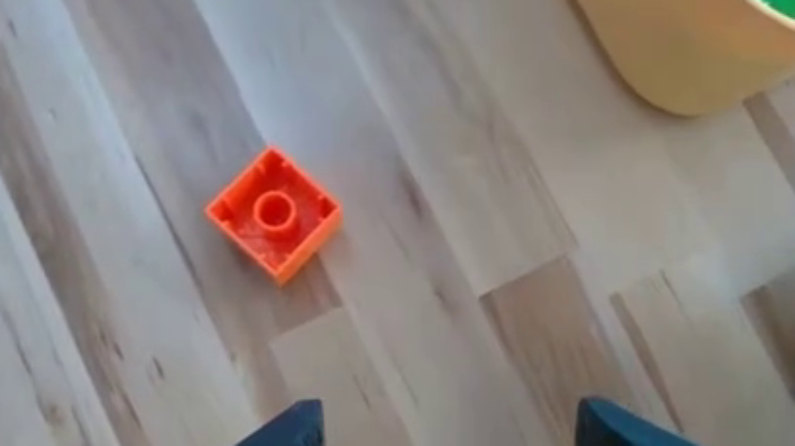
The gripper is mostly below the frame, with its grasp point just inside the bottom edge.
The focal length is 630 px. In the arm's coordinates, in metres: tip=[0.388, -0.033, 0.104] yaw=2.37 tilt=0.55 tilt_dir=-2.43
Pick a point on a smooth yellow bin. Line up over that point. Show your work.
Smooth yellow bin: pixel (702, 45)
Spot straight below the gripper: (411, 432)
Gap right in the picture ≈ 0.086 m
Gap up in the picture ≈ 0.116 m
Picture right, in the arm's axes = (cos(yaw), sin(yaw)) = (cos(2.37), sin(2.37)) = (-0.717, 0.697)
Picture up, in the arm's axes = (-sin(yaw), cos(yaw)) = (-0.697, -0.717)
Move = gap right × picture right + gap up × picture up = 0.086 × (-0.717, 0.697) + 0.116 × (-0.697, -0.717) = (-0.143, -0.023) m
Goal = tip + move = (0.388, -0.033) + (-0.143, -0.023) = (0.245, -0.056) m
Length of the move = √((-0.143)² + (-0.023)²) = 0.145 m
Lined up to begin with (within 0.02 m)? 0.145 ≥ 0.02, so no
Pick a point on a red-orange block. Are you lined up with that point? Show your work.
Red-orange block: pixel (276, 212)
Spot straight below the gripper: (411, 432)
Gap right in the picture ≈ -0.047 m
Gap up in the picture ≈ 0.073 m
Picture right, in the arm's axes = (cos(yaw), sin(yaw)) = (cos(2.37), sin(2.37)) = (-0.717, 0.697)
Picture up, in the arm's axes = (-sin(yaw), cos(yaw)) = (-0.697, -0.717)
Move = gap right × picture right + gap up × picture up = -0.047 × (-0.717, 0.697) + 0.073 × (-0.697, -0.717) = (-0.017, -0.085) m
Goal = tip + move = (0.388, -0.033) + (-0.017, -0.085) = (0.371, -0.118) m
Length of the move = √((-0.017)² + (-0.085)²) = 0.087 m
Lined up (within 0.02 m)? 0.087 ≥ 0.02, so no
